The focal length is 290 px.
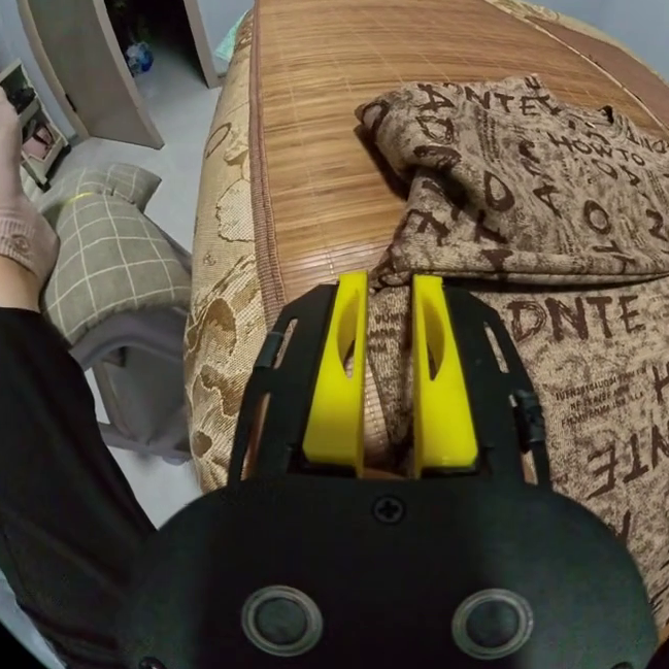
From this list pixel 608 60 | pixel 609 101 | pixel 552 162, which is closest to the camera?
pixel 552 162

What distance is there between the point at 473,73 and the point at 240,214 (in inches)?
17.30

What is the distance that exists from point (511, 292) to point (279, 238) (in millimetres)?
194

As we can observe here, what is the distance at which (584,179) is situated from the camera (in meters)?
0.224

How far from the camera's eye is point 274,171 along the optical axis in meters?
0.255

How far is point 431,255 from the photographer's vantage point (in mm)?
181

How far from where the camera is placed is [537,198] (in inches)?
8.39

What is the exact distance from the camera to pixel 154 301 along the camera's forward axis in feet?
1.123

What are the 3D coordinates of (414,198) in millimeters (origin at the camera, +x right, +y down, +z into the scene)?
(59, -102, 197)

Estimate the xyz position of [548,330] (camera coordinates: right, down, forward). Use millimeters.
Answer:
(166, 3, 188)

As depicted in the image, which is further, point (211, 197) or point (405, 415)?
point (211, 197)

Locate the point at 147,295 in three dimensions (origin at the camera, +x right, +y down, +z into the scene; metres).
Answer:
(-0.240, -0.039, 0.334)

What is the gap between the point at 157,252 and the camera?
37.0 cm

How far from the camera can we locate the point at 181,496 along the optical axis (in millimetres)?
845

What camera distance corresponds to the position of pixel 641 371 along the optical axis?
167mm

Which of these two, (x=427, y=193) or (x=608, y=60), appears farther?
(x=608, y=60)

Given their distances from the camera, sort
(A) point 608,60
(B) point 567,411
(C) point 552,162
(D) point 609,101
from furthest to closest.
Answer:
(A) point 608,60, (D) point 609,101, (C) point 552,162, (B) point 567,411

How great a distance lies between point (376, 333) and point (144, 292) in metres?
0.309

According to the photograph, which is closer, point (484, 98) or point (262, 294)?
point (262, 294)

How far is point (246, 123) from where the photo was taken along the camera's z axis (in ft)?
0.949

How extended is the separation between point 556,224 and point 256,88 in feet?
1.408

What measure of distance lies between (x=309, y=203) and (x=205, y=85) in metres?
2.203

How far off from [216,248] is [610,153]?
54.6 centimetres
